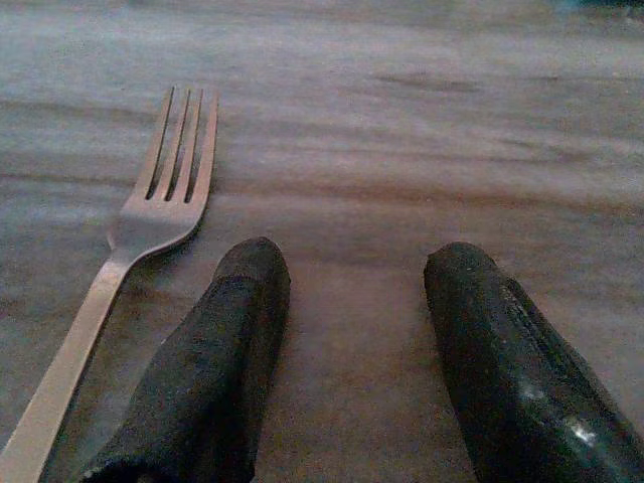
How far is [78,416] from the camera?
0.266 feet

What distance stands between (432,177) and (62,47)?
0.172 meters

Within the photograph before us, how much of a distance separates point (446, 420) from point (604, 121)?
0.145 m

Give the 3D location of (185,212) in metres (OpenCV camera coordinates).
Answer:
(-0.040, -0.007, 0.119)

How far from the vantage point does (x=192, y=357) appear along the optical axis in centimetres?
6.1

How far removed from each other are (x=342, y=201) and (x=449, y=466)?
76 millimetres

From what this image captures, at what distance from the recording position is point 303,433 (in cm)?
8.1

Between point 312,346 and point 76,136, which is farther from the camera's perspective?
point 76,136

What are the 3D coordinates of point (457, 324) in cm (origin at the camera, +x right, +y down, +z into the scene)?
(2.7, 1.8, 8.1)

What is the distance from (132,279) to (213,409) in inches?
2.39

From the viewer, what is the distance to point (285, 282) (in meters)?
0.101

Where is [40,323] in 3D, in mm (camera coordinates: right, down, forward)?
(-66, 20, 94)

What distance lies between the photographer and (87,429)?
79mm

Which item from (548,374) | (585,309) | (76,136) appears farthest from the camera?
(76,136)

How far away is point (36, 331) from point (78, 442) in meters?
0.030

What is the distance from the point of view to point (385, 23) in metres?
0.216

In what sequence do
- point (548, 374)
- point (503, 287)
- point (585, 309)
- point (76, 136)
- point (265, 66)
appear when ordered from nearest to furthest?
point (548, 374) → point (503, 287) → point (585, 309) → point (76, 136) → point (265, 66)

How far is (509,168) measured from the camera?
0.141 m

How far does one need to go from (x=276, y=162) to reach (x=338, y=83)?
59 mm

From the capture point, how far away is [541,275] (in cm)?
11.1

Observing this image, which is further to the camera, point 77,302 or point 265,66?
point 265,66

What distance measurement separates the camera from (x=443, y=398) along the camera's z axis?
8.7 centimetres

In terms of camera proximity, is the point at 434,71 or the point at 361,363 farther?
the point at 434,71
